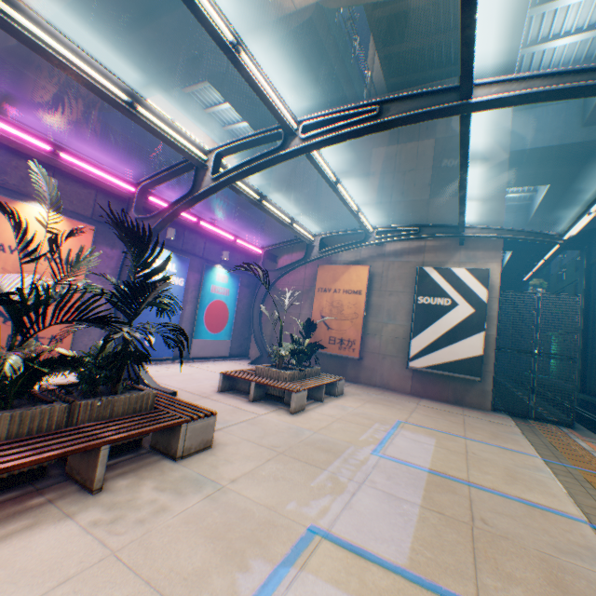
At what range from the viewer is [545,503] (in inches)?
190

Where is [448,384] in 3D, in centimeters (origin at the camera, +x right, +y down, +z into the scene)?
(633, 363, 1255)

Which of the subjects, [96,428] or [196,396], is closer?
[96,428]

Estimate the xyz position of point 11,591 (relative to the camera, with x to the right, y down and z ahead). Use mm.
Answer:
(-2183, 2240, 2271)

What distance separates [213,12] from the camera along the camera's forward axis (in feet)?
15.3

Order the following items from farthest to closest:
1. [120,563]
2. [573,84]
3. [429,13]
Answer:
[429,13], [573,84], [120,563]

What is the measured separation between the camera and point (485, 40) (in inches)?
443

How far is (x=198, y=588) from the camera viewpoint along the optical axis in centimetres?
251

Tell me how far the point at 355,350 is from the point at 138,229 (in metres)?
11.0

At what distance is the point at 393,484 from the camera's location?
4.75 metres

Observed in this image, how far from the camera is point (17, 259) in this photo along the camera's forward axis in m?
8.01

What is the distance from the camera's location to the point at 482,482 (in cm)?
525

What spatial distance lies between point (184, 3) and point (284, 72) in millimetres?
13861

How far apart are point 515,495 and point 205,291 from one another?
1255 cm

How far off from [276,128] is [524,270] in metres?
52.6

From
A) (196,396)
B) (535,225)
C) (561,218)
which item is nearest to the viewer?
(196,396)

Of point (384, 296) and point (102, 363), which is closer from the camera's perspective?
point (102, 363)

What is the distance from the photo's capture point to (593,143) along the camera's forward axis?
14578 millimetres

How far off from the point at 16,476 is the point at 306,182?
1686cm

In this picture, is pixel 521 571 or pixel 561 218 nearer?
pixel 521 571

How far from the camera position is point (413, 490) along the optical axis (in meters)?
4.66

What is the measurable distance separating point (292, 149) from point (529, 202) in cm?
2686

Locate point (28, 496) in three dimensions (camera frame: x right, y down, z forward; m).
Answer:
(-3.02, 2.23, 3.34)
